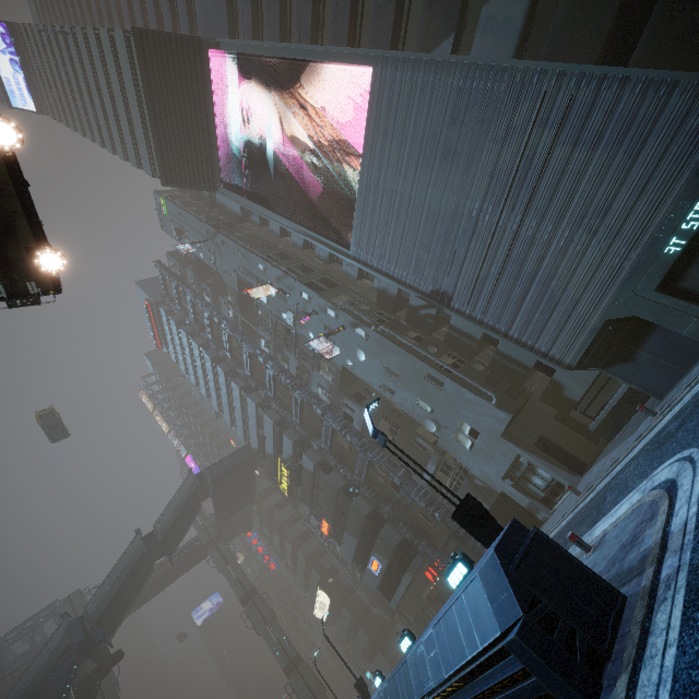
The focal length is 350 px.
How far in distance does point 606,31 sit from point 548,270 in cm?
799

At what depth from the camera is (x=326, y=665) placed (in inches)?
2842

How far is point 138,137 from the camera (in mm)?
27484

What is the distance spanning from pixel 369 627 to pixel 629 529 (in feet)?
150

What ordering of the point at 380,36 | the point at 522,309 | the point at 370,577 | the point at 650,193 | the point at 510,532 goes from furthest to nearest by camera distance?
the point at 370,577, the point at 380,36, the point at 522,309, the point at 650,193, the point at 510,532

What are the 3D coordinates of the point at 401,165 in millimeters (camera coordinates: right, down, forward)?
(2323, -8240, 15648)

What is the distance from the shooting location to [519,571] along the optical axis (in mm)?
6117

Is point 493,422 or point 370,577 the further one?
point 370,577

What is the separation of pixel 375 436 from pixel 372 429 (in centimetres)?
22

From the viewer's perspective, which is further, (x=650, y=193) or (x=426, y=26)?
(x=426, y=26)

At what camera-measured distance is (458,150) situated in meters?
13.7

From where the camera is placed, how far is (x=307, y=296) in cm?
2702

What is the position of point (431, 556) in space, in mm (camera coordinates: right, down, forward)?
(5703, 14314, 24172)

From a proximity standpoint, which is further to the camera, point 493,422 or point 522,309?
point 493,422

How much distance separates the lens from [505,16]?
13547 mm

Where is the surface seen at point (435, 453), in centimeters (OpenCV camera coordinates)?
(568, 692, 2317)

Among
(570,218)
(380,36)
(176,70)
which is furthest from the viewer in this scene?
(176,70)

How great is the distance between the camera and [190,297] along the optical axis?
38969mm

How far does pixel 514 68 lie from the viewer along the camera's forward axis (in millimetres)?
11484

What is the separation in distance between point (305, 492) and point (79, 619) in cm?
1945

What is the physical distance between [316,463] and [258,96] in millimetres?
44849

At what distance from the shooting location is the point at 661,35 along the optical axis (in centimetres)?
1099

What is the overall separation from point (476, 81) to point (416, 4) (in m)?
7.42
